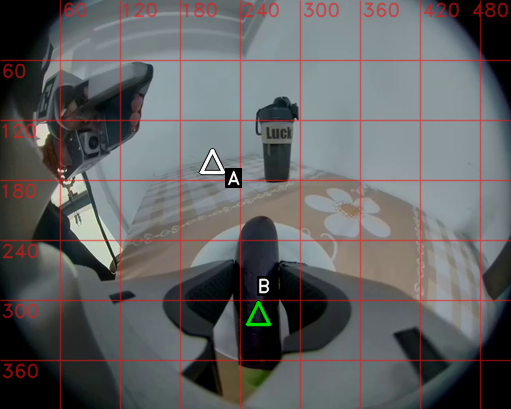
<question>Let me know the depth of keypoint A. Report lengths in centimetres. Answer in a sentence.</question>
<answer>Keypoint A has a depth from the camera of 67.3 centimetres.</answer>
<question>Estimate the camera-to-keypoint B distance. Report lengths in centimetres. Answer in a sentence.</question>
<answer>Keypoint B sits 7.7 centimetres from the camera.</answer>
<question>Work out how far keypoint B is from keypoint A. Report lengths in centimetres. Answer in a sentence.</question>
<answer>The distance from keypoint B to keypoint A is 73.3 centimetres.</answer>
